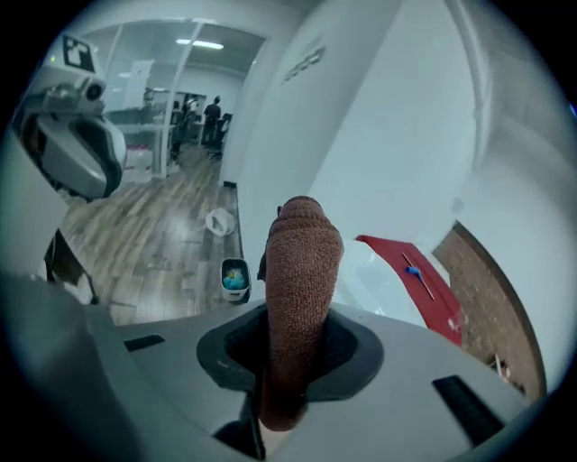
Question: Which of pixel (233, 243) or pixel (277, 256) is the shorter distance from the camera?
Answer: Pixel (277, 256).

Question: Which of pixel (244, 293) and pixel (349, 170) is at the front, depth-wise?
Answer: Pixel (349, 170).

Question: What's the range from the camera to pixel (370, 306)?
Answer: Approximately 156 mm.

Question: If I'm looking through this camera, how far away is pixel (291, 281)?
Answer: Approximately 69 mm.

Question: Say the depth of pixel (241, 199).
Answer: Approximately 1454 mm.

Question: Could you tell me how far apart pixel (277, 256) and pixel (244, 293) really are?
Answer: Approximately 911 mm.

